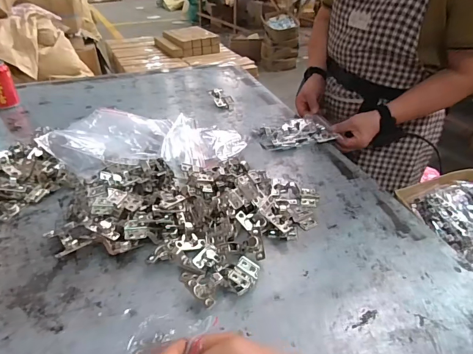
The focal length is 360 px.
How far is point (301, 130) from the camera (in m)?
0.824
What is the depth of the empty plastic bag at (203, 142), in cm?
72.0
